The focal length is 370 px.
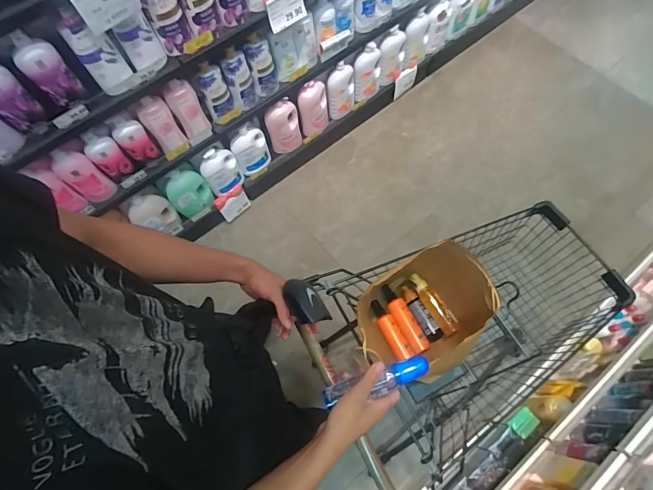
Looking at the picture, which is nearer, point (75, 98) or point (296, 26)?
point (75, 98)

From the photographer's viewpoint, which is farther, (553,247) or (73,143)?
(73,143)

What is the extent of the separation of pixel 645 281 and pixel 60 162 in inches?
82.46

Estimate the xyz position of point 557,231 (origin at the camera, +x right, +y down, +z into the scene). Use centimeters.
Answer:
(61.7, -3.5, 99.0)

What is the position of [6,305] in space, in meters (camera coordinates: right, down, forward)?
(-0.215, 0.041, 0.254)

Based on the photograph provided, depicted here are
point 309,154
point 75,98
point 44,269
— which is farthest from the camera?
point 309,154

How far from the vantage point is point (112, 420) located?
28.5cm

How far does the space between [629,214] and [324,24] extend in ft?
5.43

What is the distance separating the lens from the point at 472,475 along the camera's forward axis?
3.469ft

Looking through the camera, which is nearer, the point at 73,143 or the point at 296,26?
the point at 73,143

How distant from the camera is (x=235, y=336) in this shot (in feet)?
1.78

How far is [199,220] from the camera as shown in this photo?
1.74m

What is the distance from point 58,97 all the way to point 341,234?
1177 mm

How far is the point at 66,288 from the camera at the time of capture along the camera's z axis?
307 millimetres

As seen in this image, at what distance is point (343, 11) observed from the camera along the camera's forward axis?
152.0 centimetres

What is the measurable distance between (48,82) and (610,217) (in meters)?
2.25

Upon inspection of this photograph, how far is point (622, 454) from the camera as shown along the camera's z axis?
27.63 inches

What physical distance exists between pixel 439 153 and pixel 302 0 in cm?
99.6

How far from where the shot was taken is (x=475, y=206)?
183.4 centimetres

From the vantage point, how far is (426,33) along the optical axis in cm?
192.7

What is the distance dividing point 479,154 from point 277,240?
3.737 feet

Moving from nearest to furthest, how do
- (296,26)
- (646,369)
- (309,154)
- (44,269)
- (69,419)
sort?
(69,419) → (44,269) → (646,369) → (296,26) → (309,154)

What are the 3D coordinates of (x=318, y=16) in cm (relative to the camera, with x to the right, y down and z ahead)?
(-3.0, -87.0, 143.8)
